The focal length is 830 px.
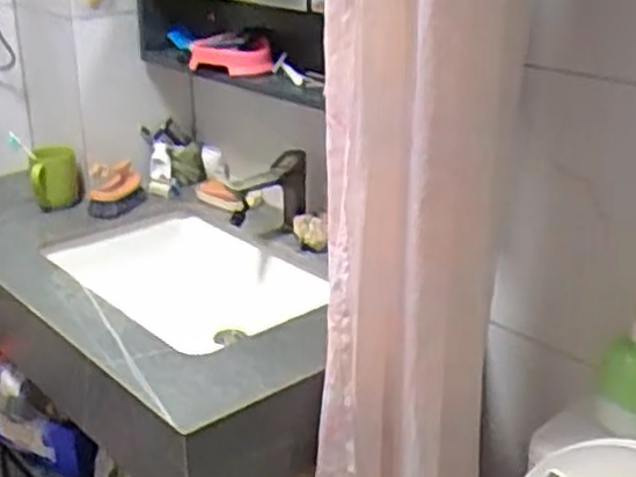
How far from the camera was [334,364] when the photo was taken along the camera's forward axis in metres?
1.044

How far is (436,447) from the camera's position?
1.099m

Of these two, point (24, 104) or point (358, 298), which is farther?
point (24, 104)

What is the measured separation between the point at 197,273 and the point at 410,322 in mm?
654

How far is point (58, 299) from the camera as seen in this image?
1.304 metres

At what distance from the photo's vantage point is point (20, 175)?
70.02 inches

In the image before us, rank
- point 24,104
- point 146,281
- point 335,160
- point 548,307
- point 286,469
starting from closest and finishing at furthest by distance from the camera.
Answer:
point 335,160, point 286,469, point 548,307, point 146,281, point 24,104

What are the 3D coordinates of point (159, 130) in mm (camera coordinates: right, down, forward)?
(-335, -229, 1749)

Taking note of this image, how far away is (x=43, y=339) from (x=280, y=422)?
412 mm

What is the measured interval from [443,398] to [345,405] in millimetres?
124

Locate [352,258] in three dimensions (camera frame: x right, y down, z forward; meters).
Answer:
(0.040, 0.023, 0.958)

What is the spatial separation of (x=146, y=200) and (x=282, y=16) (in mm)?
561

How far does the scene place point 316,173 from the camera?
1.488m

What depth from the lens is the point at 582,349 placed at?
4.036ft

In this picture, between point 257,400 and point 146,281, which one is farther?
point 146,281

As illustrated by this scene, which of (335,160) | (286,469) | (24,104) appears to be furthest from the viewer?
(24,104)

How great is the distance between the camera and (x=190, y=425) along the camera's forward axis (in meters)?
0.987

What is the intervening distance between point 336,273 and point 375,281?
0.055m

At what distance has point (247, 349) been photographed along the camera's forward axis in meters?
1.128

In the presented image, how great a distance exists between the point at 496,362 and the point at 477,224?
354 millimetres

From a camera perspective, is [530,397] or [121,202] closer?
[530,397]

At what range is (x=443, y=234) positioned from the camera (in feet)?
3.189

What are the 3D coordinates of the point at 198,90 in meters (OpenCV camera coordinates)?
(-0.236, -0.293, 1.641)
